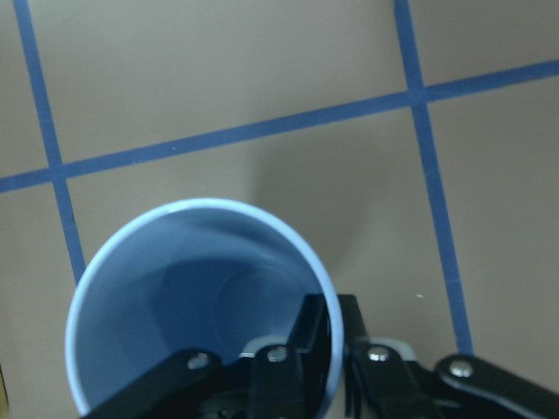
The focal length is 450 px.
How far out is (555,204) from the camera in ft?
0.89

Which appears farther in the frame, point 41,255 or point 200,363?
point 41,255

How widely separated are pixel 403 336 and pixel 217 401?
21.3cm

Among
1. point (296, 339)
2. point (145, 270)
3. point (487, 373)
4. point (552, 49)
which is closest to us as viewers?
point (487, 373)

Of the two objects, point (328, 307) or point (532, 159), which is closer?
point (328, 307)

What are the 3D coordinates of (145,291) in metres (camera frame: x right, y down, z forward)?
(-0.051, 0.031, 0.172)

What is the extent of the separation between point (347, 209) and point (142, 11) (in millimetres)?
181

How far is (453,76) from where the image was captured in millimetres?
271

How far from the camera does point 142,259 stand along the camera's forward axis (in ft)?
0.53

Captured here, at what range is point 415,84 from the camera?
0.27 meters

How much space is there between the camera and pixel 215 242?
0.19 meters

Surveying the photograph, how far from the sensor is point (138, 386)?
0.10 m

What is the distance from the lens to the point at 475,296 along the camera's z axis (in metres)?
0.28

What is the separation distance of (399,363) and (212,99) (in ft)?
0.73

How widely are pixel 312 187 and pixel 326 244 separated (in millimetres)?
38

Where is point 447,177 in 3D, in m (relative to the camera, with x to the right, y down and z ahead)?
(0.105, -0.020, 0.277)

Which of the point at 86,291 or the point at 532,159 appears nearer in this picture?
the point at 86,291

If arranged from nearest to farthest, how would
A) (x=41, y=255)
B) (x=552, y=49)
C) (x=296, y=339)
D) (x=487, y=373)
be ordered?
1. (x=487, y=373)
2. (x=296, y=339)
3. (x=552, y=49)
4. (x=41, y=255)

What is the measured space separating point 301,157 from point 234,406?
199mm

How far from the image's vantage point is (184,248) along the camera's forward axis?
17.7 cm

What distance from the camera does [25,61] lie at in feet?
0.98

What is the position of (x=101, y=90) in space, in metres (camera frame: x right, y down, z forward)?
(-0.115, -0.077, 0.295)

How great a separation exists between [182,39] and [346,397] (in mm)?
241
